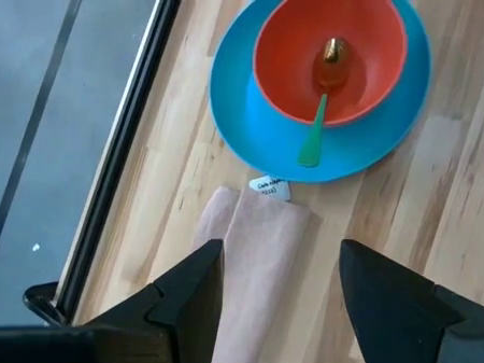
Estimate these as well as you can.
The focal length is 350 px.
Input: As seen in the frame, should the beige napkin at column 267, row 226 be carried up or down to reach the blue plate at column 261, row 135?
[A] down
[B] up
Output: B
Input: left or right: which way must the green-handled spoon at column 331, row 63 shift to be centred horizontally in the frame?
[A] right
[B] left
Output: B
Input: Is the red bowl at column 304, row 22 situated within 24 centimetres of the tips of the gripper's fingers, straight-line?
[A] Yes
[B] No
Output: B
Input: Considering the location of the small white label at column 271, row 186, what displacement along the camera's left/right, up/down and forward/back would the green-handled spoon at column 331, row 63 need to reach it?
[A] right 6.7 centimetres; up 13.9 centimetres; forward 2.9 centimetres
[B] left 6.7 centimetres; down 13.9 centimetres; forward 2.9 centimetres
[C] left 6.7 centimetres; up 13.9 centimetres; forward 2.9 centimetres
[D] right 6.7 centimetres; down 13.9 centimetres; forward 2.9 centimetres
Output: B
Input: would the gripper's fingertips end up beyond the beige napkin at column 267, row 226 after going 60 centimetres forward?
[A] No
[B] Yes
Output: B
